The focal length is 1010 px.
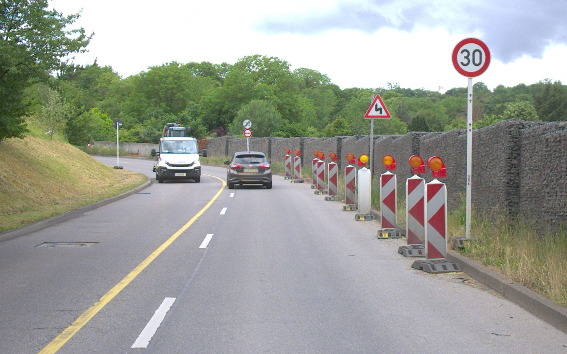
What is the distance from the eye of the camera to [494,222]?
14.4 m

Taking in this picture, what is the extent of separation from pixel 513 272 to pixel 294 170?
38.9 m

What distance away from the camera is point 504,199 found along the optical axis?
53.7 feet

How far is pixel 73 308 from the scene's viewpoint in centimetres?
1049

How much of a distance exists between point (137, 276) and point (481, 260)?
185 inches

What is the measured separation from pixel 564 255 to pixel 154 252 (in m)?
7.62

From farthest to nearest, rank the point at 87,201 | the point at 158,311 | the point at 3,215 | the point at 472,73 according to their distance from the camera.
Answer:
the point at 87,201 → the point at 3,215 → the point at 472,73 → the point at 158,311

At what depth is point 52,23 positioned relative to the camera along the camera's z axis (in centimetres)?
2722

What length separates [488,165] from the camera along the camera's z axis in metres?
17.7

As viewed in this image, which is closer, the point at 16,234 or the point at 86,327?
the point at 86,327

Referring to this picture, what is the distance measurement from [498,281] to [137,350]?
5.24m

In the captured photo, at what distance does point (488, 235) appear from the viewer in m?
14.0

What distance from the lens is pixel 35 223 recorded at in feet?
70.2

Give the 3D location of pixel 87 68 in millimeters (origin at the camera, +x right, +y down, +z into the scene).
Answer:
(-5171, -2782, 26934)

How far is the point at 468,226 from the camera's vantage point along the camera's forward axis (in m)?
16.3

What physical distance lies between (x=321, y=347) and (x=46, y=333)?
249 centimetres

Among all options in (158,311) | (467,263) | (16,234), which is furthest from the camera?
(16,234)

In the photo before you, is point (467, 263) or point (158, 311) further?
point (467, 263)

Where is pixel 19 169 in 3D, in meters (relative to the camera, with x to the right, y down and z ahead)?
(-8.07, -0.12, 31.08)

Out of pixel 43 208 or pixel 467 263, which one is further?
pixel 43 208

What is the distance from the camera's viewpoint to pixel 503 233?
1417cm

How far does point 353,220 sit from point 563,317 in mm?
14621

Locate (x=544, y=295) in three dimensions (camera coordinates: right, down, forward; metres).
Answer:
(2.75, 1.27, 10.59)
